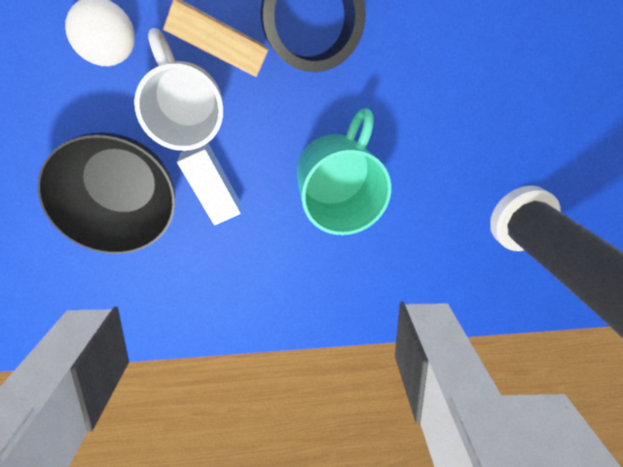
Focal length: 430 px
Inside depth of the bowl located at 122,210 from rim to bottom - 0.049 metres
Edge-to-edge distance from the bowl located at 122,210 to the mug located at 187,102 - 0.017 metres
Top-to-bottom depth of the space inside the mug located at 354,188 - 0.072 metres
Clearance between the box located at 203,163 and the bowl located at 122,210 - 0.012 metres
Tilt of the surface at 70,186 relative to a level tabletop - 46 degrees
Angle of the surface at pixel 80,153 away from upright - 45 degrees
